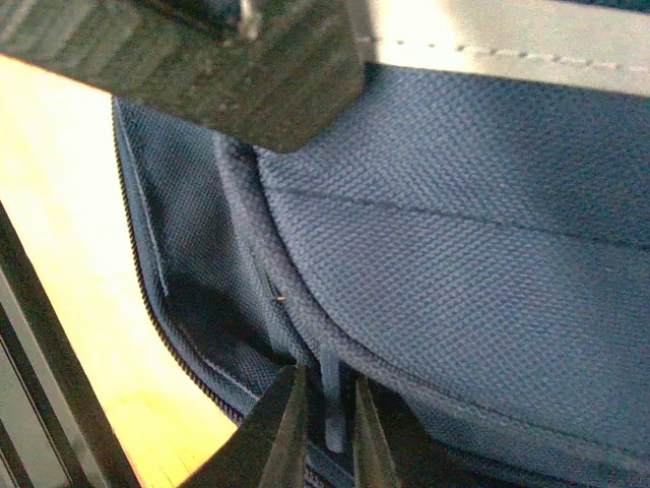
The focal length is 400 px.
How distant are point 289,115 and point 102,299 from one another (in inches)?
6.39

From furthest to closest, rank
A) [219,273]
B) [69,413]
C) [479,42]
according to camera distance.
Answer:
[69,413] > [219,273] > [479,42]

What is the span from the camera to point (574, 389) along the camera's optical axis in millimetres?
80

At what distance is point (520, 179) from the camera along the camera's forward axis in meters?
0.074

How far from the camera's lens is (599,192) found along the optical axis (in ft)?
0.237

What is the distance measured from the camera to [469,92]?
0.071m

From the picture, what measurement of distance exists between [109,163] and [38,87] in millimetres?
48

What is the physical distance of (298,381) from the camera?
0.267 feet

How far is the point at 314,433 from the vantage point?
0.307 feet

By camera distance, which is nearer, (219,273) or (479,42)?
(479,42)

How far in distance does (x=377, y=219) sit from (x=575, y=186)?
3.7cm

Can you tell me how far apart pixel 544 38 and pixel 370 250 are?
1.91 inches

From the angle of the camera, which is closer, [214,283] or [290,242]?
[290,242]

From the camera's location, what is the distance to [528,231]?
76mm

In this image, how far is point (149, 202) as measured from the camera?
4.21 inches

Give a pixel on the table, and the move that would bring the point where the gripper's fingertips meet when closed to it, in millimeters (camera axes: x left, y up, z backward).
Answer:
(61,203), offset (122, 52, -86)

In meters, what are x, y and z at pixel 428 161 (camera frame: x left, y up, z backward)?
(-0.019, 0.016, -0.075)

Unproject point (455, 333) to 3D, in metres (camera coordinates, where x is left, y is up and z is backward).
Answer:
(-0.027, -0.019, -0.082)
